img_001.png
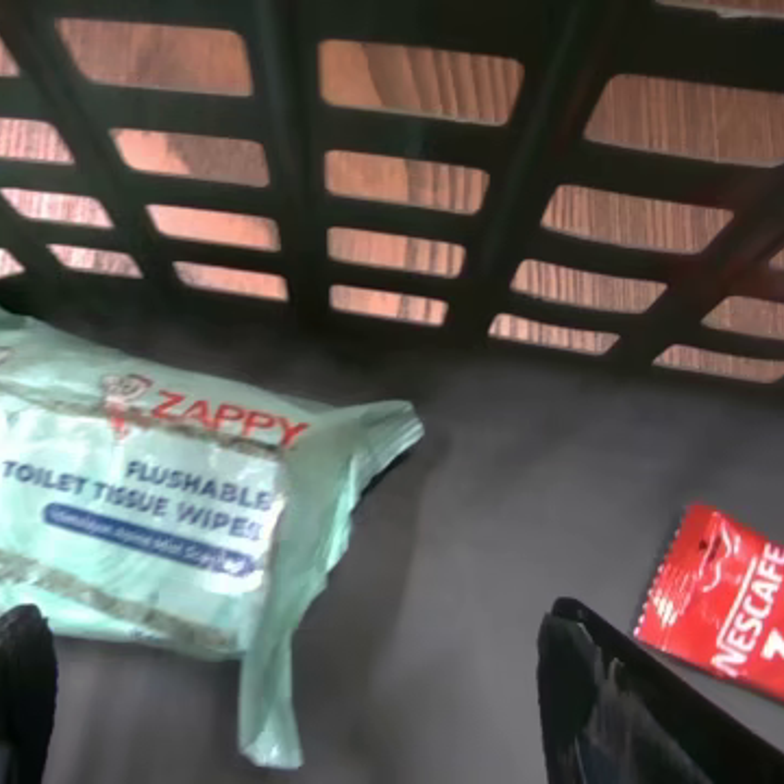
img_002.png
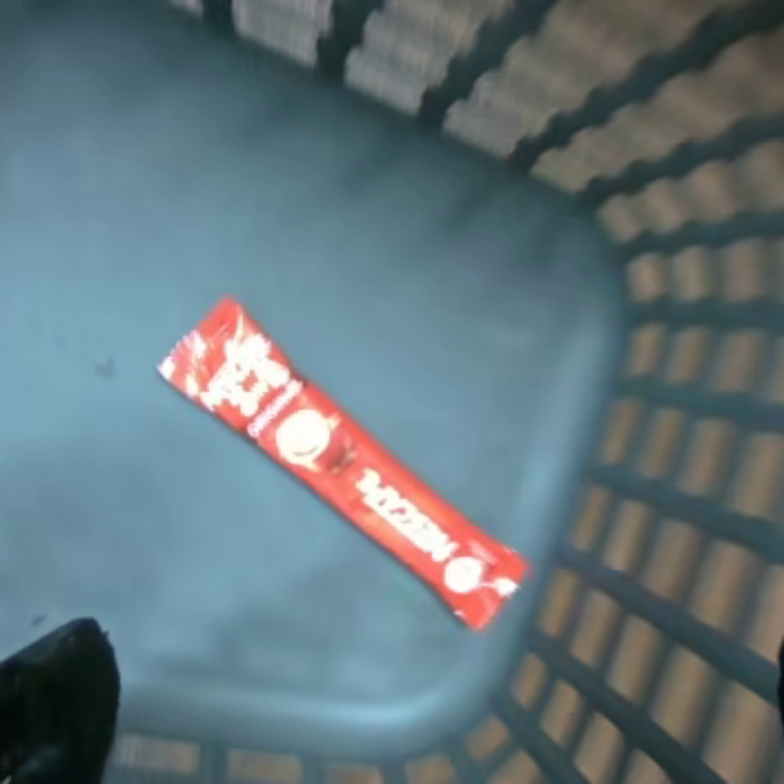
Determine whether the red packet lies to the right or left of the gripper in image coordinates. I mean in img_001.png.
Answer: Right.
